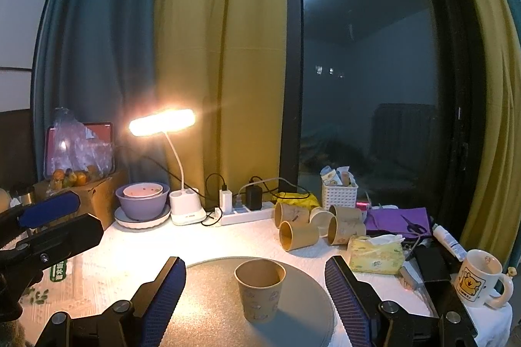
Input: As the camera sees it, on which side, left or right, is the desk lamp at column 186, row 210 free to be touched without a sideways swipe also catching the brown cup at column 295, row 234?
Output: Left.
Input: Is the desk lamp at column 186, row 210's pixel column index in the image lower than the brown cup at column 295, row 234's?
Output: Yes.
